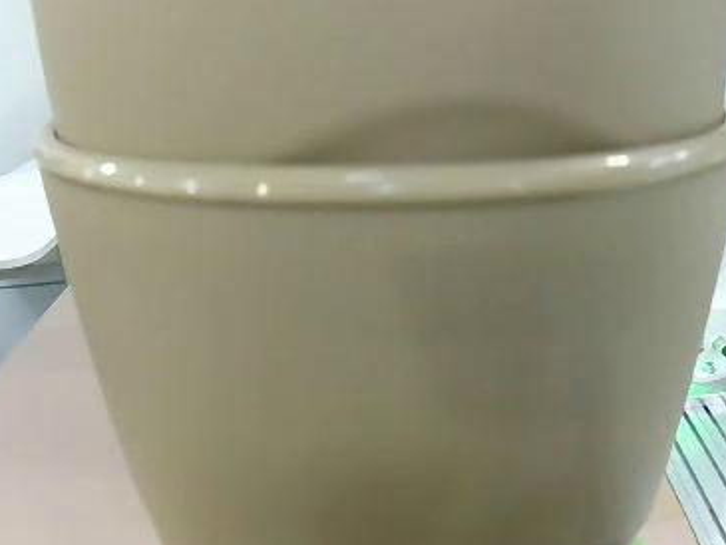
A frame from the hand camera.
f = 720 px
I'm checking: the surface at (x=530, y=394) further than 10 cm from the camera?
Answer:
Nope
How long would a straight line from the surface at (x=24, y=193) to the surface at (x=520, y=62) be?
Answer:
152.8 cm
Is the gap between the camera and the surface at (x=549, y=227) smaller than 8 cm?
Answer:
Yep
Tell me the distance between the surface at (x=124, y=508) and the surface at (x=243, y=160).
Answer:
49.1 cm
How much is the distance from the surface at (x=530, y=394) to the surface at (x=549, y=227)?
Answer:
1.6 cm
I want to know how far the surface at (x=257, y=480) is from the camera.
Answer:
6.8 cm
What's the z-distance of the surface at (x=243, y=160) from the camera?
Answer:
5.5 cm
